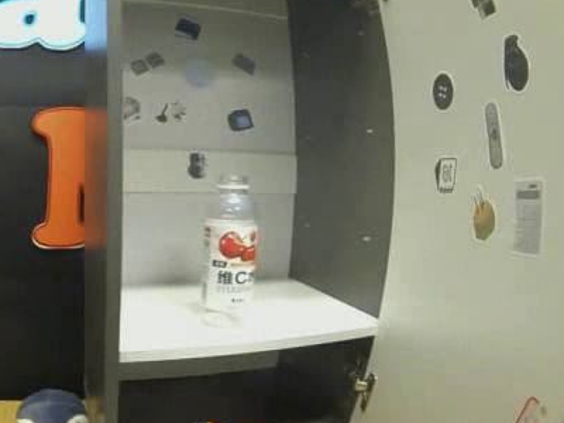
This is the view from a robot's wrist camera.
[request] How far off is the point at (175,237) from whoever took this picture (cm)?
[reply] 71.0 cm.
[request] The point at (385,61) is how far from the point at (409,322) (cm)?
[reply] 37.1 cm.
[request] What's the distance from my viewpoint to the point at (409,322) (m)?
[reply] 0.533 m.
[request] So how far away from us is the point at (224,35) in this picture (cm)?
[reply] 75.0 cm.
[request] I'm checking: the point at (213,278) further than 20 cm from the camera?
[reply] Yes.
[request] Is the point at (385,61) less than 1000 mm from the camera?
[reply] Yes.
